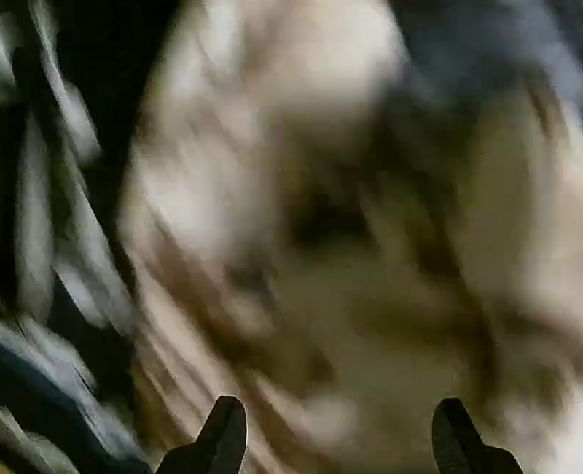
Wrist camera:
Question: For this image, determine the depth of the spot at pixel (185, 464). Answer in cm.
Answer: Around 8.3 cm

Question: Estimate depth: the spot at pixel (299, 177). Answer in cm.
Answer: Around 17.8 cm

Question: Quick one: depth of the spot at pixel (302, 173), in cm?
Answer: Around 17.8 cm

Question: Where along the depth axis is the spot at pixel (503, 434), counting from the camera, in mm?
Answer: Around 169 mm

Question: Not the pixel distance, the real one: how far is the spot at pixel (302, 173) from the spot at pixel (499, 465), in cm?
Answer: Around 13.0 cm

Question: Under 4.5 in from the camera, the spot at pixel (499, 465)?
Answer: Yes

